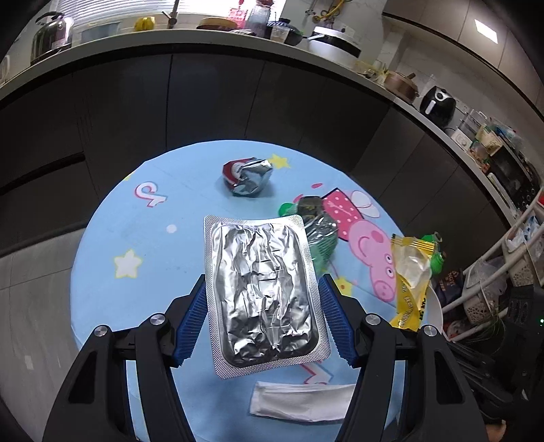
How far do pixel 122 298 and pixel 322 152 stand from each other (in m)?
1.266

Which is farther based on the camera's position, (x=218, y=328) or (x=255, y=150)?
(x=255, y=150)

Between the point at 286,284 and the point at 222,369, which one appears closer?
the point at 222,369

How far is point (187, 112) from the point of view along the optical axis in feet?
2.087

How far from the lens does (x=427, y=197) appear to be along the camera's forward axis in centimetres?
106.9

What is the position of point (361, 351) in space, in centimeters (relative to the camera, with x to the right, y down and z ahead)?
(3.5, 4.6, 6.2)

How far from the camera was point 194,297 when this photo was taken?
3.65 inches

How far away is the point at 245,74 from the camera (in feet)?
2.009

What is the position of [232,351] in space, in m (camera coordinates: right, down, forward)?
(-0.018, 0.064, 0.095)

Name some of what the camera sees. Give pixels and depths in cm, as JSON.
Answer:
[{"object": "foil blister pack", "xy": [264, 292], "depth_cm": 11.2}, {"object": "crumpled foil wrapper", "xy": [247, 179], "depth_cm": 30.6}, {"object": "folded tissue", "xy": [299, 401], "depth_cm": 15.3}, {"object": "round bench", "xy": [102, 258], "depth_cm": 19.3}, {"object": "green packet", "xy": [320, 235], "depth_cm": 25.1}]

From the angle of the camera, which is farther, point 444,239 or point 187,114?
point 444,239

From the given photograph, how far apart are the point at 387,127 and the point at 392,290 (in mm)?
1387

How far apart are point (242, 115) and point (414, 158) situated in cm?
113.2

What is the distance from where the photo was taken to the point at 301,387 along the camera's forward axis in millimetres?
163

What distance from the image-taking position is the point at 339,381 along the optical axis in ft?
0.593

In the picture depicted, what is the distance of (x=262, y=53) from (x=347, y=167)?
1153mm

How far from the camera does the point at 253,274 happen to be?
116 millimetres

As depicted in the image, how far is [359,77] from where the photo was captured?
0.807 m
